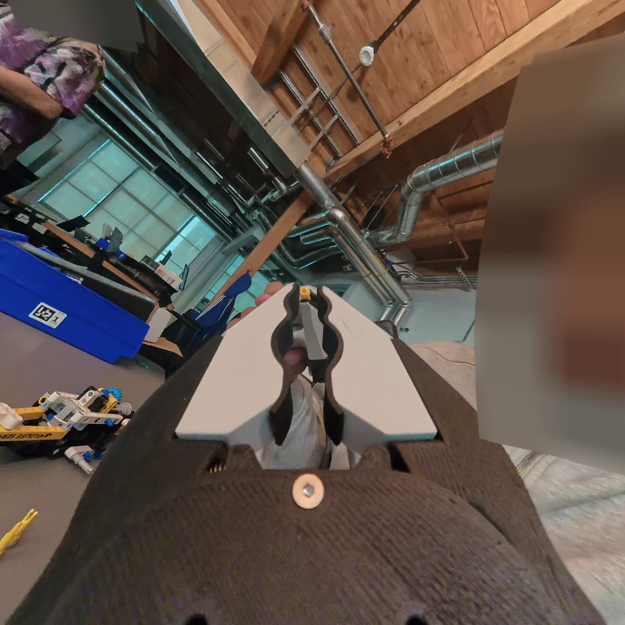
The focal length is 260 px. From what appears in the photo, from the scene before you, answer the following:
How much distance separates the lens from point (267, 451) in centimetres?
33.0

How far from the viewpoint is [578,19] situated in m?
1.309

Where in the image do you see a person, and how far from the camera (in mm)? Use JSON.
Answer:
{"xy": [40, 77], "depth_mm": 1026}

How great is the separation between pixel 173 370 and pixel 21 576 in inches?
41.38

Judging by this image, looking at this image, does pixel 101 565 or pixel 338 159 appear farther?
pixel 338 159

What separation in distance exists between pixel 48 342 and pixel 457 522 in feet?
2.030

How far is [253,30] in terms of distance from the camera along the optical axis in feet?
8.825

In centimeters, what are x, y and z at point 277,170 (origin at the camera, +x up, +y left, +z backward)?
(172.8, 42.9, -318.8)

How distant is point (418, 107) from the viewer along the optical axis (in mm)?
2224

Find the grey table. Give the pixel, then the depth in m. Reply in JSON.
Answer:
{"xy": [50, 365], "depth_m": 0.384}

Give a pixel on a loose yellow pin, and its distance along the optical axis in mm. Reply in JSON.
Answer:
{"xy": [17, 531], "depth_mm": 164}

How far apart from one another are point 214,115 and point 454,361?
14.878 feet

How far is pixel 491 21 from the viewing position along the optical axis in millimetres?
1718

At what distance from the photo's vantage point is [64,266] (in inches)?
19.54

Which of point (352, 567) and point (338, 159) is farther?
point (338, 159)

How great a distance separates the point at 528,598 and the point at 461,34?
2880 millimetres

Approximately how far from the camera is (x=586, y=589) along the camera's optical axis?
0.174m

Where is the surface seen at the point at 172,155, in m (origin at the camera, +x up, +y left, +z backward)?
(2.827, 2.517, -4.710)

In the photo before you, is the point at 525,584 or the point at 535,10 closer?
the point at 525,584

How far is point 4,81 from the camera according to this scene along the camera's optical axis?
96.0cm

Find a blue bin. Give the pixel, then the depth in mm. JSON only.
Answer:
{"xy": [67, 311], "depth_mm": 473}
